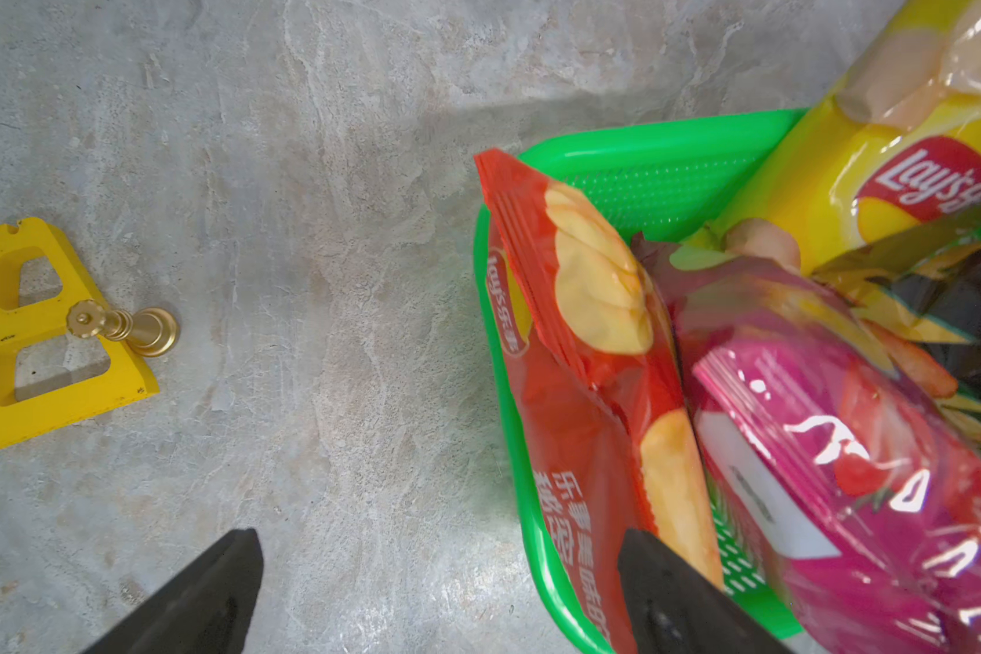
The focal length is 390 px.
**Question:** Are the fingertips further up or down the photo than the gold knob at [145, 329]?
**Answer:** Down.

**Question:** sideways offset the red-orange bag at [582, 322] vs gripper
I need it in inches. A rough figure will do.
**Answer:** Right: 2 in.

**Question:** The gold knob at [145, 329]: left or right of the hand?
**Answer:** Left.

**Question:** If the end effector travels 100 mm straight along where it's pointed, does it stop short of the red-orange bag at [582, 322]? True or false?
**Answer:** False.

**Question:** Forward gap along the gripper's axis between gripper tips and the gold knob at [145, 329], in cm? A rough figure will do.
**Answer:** ~15 cm.

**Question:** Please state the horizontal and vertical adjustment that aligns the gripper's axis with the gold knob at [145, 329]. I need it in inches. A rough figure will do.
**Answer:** Left: 7 in, then down: 1 in.

